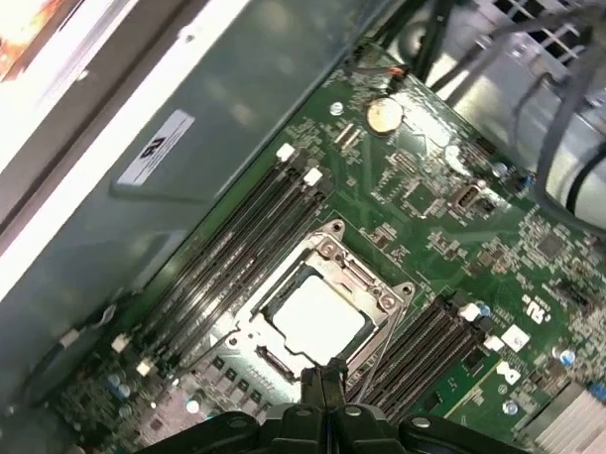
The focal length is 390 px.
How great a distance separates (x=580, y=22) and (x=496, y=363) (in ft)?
0.583

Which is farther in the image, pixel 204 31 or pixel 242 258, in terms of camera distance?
pixel 242 258

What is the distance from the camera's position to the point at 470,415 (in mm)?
236

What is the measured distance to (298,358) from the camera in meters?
0.233

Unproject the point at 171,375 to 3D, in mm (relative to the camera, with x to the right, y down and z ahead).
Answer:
(-81, 91, 237)

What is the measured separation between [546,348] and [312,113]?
19.7 centimetres

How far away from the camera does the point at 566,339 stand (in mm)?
231

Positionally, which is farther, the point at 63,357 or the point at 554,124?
the point at 63,357

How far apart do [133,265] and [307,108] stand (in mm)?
132

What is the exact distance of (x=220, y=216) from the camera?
0.240 m

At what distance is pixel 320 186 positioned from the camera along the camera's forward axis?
0.715 feet

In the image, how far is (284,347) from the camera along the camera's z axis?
0.232 meters

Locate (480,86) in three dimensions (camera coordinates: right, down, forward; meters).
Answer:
(0.110, -0.087, 0.243)

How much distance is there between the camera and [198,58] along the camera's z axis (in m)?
0.085

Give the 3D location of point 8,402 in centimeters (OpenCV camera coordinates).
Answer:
(-14.4, 8.6, 18.8)

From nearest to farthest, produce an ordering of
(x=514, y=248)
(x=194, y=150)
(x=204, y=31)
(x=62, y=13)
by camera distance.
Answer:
(x=204, y=31) → (x=194, y=150) → (x=514, y=248) → (x=62, y=13)

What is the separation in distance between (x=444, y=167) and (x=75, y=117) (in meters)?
0.198

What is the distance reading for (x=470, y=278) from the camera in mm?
233

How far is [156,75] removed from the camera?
85 mm

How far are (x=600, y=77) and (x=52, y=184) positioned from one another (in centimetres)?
19.0

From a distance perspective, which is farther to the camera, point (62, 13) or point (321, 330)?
point (62, 13)

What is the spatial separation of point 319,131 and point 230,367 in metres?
0.155

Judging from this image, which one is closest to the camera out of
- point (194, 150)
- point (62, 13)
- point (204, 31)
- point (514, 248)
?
point (204, 31)
